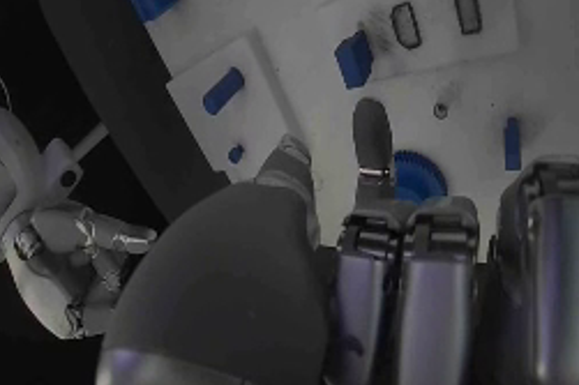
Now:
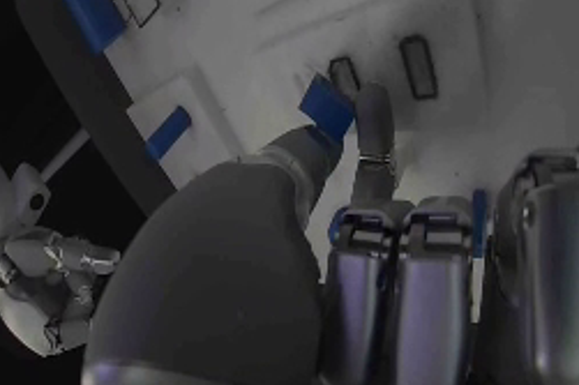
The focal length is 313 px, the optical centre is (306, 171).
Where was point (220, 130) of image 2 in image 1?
[272, 88]
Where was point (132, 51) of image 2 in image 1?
[180, 25]
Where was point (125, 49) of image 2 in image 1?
[173, 23]
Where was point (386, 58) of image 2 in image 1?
[441, 1]
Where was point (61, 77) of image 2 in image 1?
[85, 67]
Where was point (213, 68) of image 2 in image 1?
[273, 28]
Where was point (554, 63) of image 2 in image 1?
[566, 3]
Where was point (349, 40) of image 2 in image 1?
out of view
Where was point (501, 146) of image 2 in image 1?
[529, 76]
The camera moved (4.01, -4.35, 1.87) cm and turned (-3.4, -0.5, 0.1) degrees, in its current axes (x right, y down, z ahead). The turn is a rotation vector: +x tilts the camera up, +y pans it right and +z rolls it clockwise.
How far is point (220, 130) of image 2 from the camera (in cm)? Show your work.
Same point in image 1: (272, 88)
Lens distortion: too large to triangulate
Depth ≈ 22.5 cm
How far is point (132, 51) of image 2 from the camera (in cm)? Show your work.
Same point in image 1: (180, 25)
Lens distortion: too large to triangulate
Depth ≈ 24.9 cm
